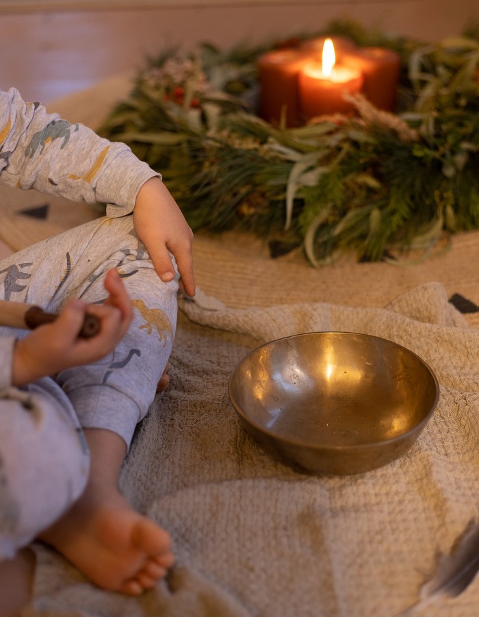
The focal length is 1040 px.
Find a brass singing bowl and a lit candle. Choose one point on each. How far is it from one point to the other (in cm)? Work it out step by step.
Brass singing bowl: pixel (334, 400), depth ≈ 87.1 cm
Lit candle: pixel (327, 85), depth ≈ 126.8 cm
Offset in the image plane ≈ 35.0 cm
Depth offset = 126.8 - 87.1 = 39.7 cm
Straight-line distance = √(offset in the image plane² + depth offset²) = √(35.0² + 39.7²) = 52.9 cm
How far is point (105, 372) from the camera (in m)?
0.79
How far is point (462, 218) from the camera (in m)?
1.17
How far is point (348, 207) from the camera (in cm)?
118.1
